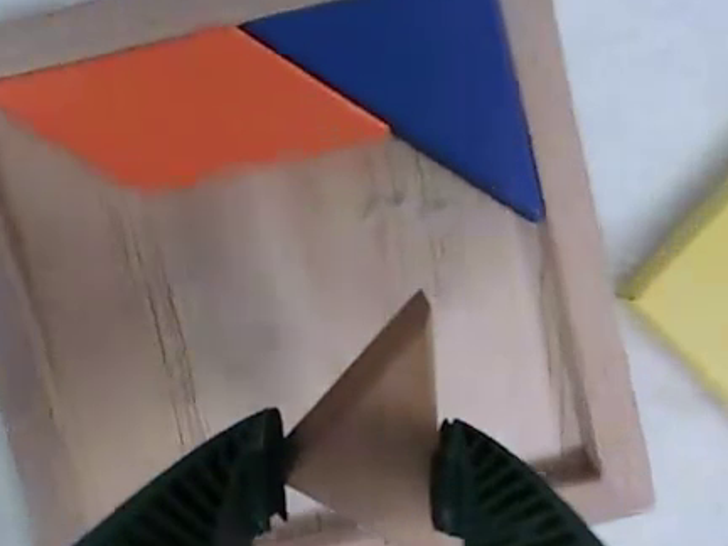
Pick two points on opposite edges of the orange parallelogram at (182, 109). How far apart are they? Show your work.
Actual size ~ 2.9 cm
Edges: (167, 41), (199, 179)
Size in pixels = sqrt((199 - 167)**2 + (179 - 41)**2) = 142 px
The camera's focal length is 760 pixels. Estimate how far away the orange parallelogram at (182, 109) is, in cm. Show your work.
Distance = focal length * actual size / size in pixels = 760 * 2.9 / 142 = 15.5 cm
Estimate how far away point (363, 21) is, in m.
0.169
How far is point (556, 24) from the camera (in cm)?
17.8
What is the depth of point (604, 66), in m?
0.181
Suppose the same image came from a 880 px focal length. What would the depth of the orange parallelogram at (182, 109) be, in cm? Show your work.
Distance = focal length * actual size / size in pixels = 880 * 2.9 / 142 = 18.0 cm
